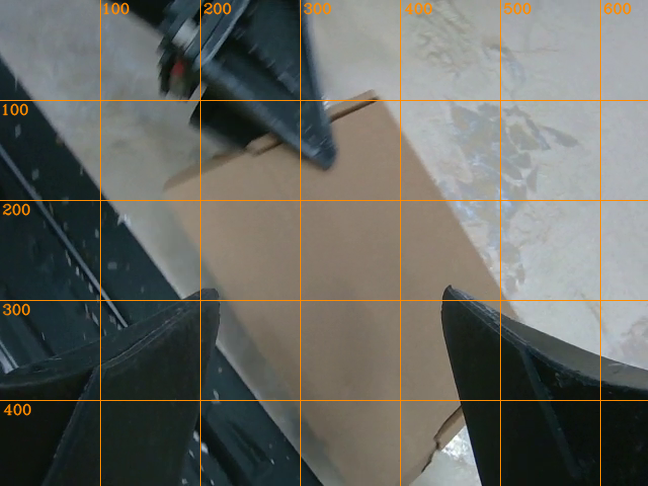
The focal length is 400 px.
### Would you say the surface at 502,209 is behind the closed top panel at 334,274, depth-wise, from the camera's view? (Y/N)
Y.

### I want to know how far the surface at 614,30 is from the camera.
About 0.386m.

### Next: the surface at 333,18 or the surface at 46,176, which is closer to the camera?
The surface at 46,176.

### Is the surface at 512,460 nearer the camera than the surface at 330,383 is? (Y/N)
Y.

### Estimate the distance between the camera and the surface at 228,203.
About 0.192m.

